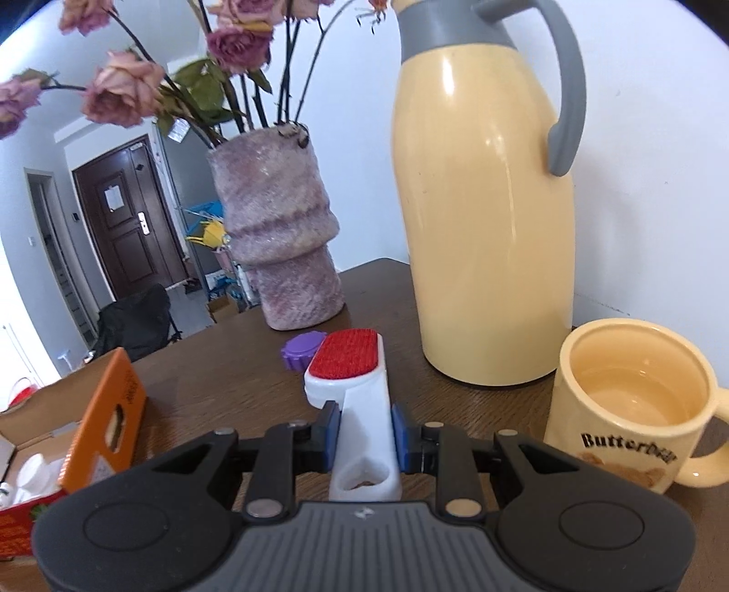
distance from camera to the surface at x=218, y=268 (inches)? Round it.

106 inches

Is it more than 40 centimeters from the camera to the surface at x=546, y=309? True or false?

false

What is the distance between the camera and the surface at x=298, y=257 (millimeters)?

381 millimeters

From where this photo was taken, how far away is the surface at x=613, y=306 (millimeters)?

300 millimeters

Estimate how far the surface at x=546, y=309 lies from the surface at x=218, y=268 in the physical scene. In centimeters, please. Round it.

289 centimeters

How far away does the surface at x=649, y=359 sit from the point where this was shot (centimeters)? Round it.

15 centimeters

